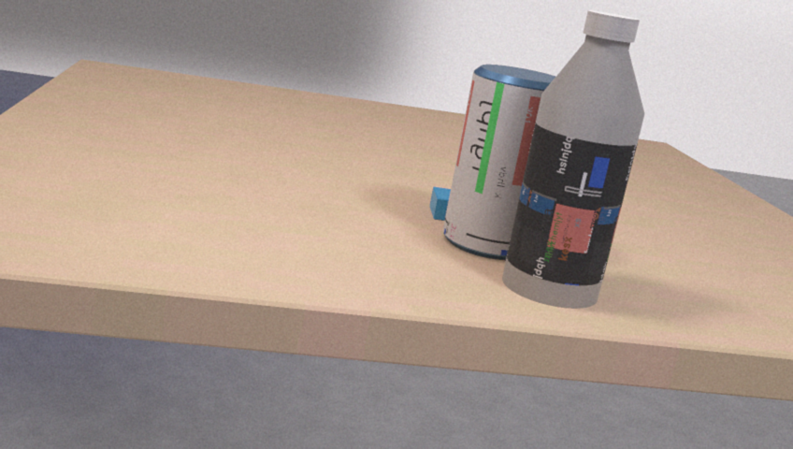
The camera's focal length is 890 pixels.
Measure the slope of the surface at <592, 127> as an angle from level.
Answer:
roughly 90°
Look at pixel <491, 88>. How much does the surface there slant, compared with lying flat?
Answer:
roughly 90°
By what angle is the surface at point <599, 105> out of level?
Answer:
roughly 63°
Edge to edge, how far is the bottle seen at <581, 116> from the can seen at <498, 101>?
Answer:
roughly 1.2 cm
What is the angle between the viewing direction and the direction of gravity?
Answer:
roughly 72°
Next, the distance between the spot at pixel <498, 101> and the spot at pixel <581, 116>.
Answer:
roughly 7.8 cm
